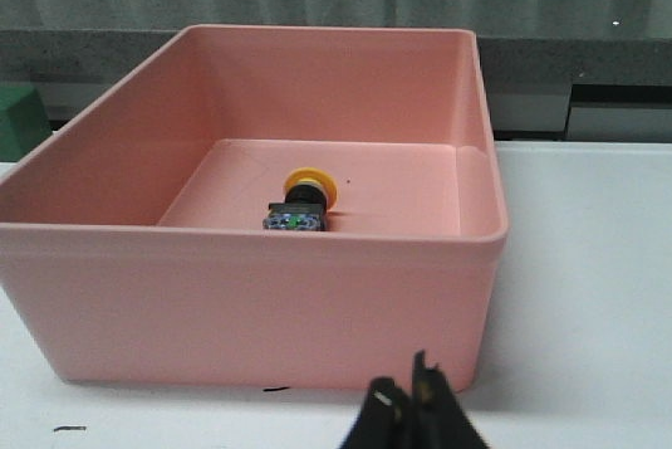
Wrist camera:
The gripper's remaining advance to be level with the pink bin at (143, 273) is 16cm.
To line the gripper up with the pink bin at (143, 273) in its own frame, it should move 12cm to the left and 4cm down.
